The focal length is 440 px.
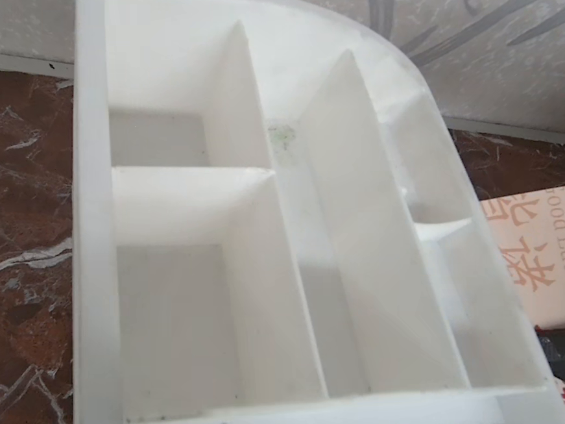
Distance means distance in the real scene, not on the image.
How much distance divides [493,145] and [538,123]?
0.362 feet

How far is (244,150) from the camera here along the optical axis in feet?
0.563

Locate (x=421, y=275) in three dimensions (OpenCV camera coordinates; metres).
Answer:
(0.048, 0.022, 0.188)

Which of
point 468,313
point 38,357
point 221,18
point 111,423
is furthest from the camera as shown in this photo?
point 38,357

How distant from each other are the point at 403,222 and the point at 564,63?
0.510m

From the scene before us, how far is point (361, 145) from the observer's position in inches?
8.10

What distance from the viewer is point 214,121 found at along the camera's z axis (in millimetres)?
192

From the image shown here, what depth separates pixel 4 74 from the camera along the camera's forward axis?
0.389 metres

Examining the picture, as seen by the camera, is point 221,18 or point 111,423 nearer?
point 111,423

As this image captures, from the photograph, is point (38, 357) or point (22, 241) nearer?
point (38, 357)

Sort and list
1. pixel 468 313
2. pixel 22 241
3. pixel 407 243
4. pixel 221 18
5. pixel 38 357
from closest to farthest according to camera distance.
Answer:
pixel 221 18, pixel 407 243, pixel 468 313, pixel 38 357, pixel 22 241

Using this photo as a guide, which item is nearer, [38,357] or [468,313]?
[468,313]

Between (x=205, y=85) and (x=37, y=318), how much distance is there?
24.6 centimetres

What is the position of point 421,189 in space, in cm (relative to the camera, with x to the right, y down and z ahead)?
(6.0, -1.0, 23.1)

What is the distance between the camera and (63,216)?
0.358 m

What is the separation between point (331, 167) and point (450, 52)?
1.318 feet

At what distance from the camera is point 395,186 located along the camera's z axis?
197 millimetres

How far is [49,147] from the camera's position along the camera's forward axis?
379 millimetres

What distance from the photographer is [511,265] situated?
0.937 ft

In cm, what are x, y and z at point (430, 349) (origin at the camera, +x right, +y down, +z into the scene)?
(5.0, 4.7, 18.4)

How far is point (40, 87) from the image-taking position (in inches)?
15.75

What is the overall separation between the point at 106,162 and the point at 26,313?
269 mm
